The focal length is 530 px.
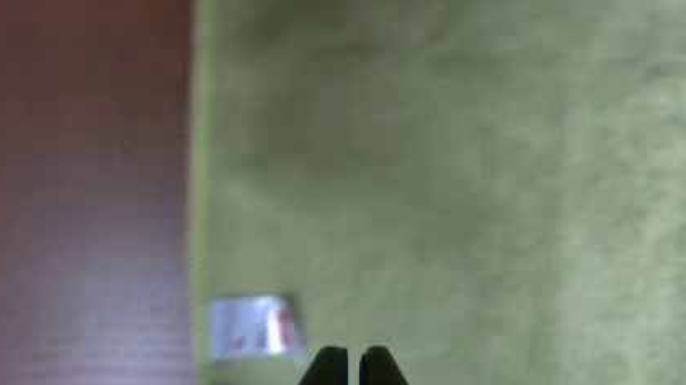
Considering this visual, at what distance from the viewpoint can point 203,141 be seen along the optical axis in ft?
0.612

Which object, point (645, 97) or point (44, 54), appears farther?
point (645, 97)

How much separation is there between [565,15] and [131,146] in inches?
6.62

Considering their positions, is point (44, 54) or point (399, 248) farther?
point (399, 248)

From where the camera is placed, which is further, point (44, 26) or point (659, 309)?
point (659, 309)

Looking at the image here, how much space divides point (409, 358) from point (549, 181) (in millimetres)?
90

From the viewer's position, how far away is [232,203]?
0.627 ft

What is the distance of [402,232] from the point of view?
0.203 m

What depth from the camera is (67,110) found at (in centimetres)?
17.8

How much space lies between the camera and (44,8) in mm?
173

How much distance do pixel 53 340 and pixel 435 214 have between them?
145 millimetres

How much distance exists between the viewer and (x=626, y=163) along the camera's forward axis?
0.705 feet

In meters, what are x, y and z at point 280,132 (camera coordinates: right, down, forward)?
(-0.022, -0.021, 0.190)

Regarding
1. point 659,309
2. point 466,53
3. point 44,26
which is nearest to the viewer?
point 44,26

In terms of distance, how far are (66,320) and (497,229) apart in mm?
163

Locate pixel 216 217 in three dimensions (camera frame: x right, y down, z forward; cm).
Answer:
(-4.5, 0.9, 19.1)

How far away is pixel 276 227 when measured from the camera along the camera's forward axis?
195 millimetres

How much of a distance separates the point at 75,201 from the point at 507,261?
0.531 feet

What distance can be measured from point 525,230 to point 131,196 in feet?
0.490

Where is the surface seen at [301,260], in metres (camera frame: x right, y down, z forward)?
(-0.015, 0.025, 0.198)

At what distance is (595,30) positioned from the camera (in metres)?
0.204

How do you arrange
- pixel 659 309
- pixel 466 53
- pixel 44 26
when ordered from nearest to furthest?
pixel 44 26
pixel 466 53
pixel 659 309

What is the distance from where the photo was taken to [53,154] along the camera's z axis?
179mm
